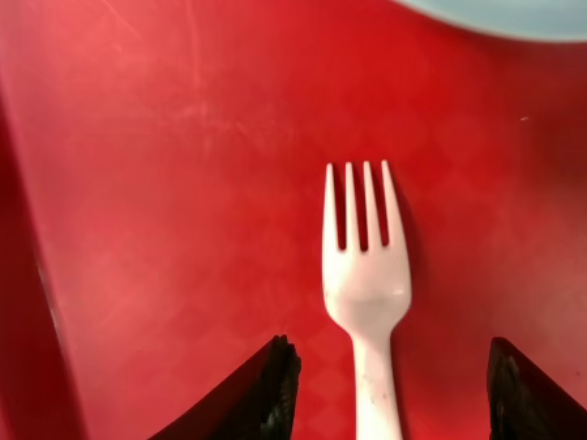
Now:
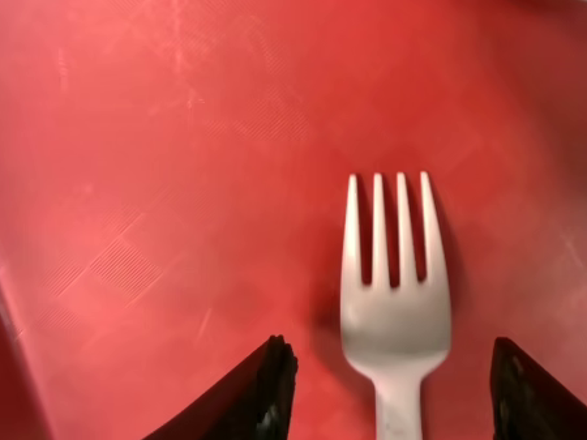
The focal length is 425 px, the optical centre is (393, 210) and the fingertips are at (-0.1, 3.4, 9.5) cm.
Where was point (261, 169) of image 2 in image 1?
[259, 161]
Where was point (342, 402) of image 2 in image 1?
[326, 359]
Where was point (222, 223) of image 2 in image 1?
[228, 207]
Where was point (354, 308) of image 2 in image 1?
[333, 270]
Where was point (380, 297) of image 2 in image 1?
[353, 259]
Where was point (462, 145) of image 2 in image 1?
[412, 139]
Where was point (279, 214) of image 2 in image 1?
[273, 197]
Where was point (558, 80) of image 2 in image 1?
[482, 90]
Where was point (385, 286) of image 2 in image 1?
[357, 250]
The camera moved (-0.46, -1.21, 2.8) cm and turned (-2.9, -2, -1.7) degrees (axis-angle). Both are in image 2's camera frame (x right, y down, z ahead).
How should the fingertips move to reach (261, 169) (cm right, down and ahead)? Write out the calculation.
Same point in image 1: (259, 161)
Lens distortion: small
With the camera's turn undone = (259, 161) rotated by (2.9, 2, 1.7) degrees = (276, 136)
Shift in y = 136 − 169 = -33 px
Pixels from centre = 136 − 210 = -74 px
Depth = (focal length × move down − pixels from centre × move ahead) / shift = (425 × (-1.21) − (-74) × 2.8) / (-33) = (-514.25 − (-207.2)) / (-33) = -307.05 / (-33) = 9.3 cm
Right of the camera = (x − centre x) × depth / focal length = (261 − 393) × 9.3 / 425 = -2.9 cm
Down from the camera = (y − centre y) × depth / focal length = (169 − 210) × 9.3 / 425 = -0.9 cm
From the fingertips = (right, down, depth) − fingertips = (-2.9, -0.9, 9.3) − (-0.1, 3.4, 9.5) = (-2.8, -4.3, -0.2) cm
Would the fingertips close on that exact spot? no
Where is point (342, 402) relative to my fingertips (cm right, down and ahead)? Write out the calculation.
Same point in image 1: (326, 359)
Lens distortion: small
With the camera's turn undone = (326, 359) rotated by (2.9, 2, 1.7) degrees = (338, 333)
Shift in y = 333 − 402 = -69 px
Pixels from centre = 333 − 210 = 123 px
Depth = (focal length × move down − pixels from centre × move ahead) / shift = (425 × (-1.21) − 123 × 2.8) / (-69) = (-514.25 − 344.4) / (-69) = -858.65 / (-69) = 12.4 cm
Right of the camera = (x − centre x) × depth / focal length = (342 − 393) × 12.4 / 425 = -1.5 cm
Down from the camera = (y − centre y) × depth / focal length = (402 − 210) × 12.4 / 425 = 5.6 cm
From the fingertips = (right, down, depth) − fingertips = (-1.5, 5.6, 12.4) − (-0.1, 3.4, 9.5) = (-1.4, 2.2, 2.9) cm
Would the fingertips close on that exact spot? no
